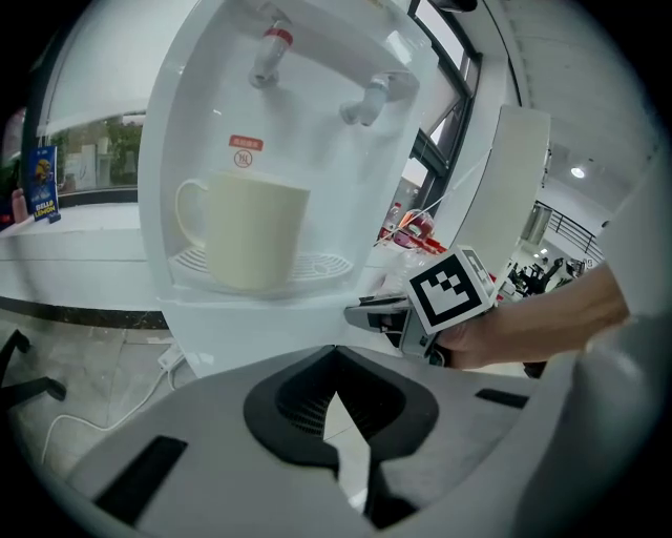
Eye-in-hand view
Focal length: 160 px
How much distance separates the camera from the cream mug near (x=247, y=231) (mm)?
97mm
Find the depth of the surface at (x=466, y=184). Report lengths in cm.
88.1cm
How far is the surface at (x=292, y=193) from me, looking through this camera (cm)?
9.8cm
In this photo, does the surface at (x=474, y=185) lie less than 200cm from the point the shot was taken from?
yes
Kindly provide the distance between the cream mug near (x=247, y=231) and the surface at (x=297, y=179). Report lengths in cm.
11.0cm
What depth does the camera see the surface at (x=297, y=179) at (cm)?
17.0cm
